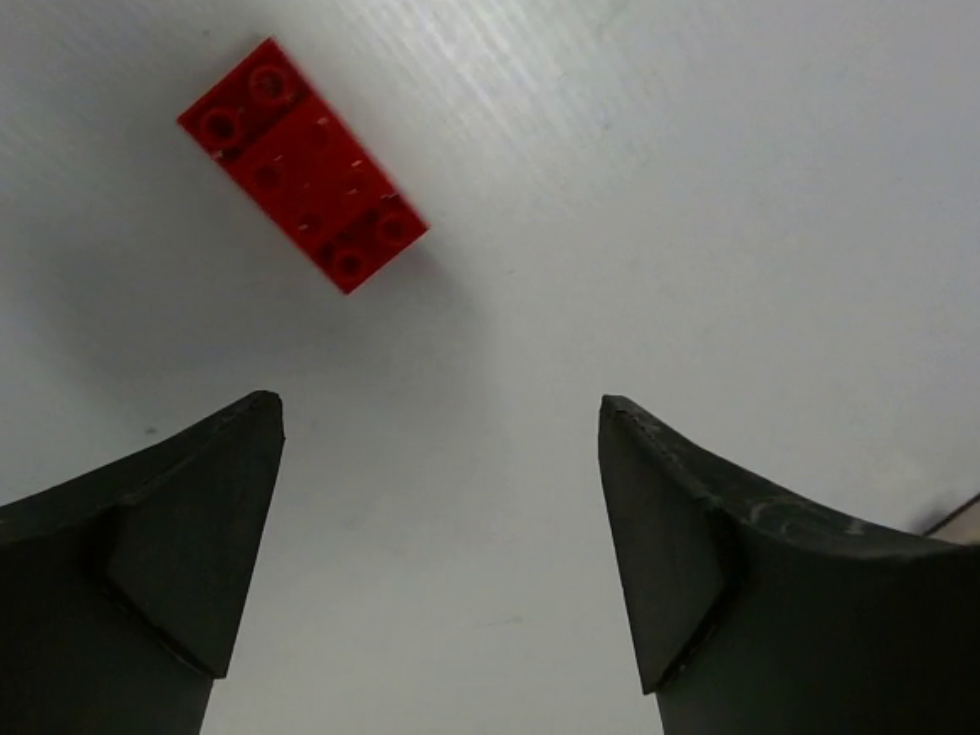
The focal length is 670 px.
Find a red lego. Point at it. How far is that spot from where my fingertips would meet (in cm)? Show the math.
Where the fingertips would meet: at (436, 410), depth ≈ 14.9 cm
Red lego: at (264, 125), depth ≈ 16.6 cm
Forward = object depth − fingertip depth = 16.6 − 14.9 = 1.7 cm
Right of the fingertips ≈ -4.4 cm
Down from the fingertips ≈ -7.0 cm
Straight-line distance = √(forward² + right² + down²) = √(1.7² + (-4.4)² + (-7.0)²) = 8.4 cm
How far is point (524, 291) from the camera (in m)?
0.227
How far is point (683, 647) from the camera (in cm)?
9.0
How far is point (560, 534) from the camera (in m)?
0.284
